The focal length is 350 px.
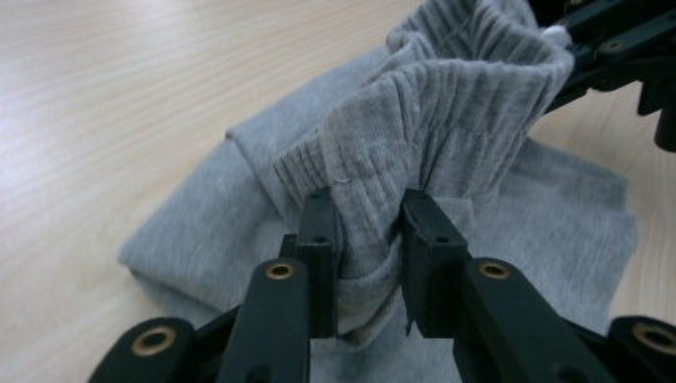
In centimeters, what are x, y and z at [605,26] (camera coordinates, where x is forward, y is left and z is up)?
(16.5, -12.8, 8.0)

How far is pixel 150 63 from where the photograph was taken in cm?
23.3

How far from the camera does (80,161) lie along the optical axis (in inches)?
6.92

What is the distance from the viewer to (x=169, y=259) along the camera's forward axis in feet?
0.35

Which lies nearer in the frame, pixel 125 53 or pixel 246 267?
pixel 246 267

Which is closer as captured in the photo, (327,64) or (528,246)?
(528,246)

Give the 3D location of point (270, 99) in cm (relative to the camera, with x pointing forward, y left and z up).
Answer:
(23.4, 4.6, 6.2)

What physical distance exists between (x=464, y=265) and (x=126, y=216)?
0.15m

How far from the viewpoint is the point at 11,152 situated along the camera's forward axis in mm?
172

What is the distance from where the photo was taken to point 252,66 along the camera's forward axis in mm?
254

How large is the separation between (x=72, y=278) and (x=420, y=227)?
14.4cm

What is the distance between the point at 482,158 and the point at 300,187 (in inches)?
2.57

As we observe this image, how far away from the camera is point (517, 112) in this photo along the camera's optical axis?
0.347 feet

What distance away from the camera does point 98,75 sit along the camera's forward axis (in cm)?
21.6

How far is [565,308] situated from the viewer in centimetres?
16.2

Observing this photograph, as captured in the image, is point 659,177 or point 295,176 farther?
point 659,177

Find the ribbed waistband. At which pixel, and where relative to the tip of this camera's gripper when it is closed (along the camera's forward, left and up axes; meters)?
(445, 102), offset (-0.008, -0.023, 0.035)

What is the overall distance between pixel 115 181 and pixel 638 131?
399mm
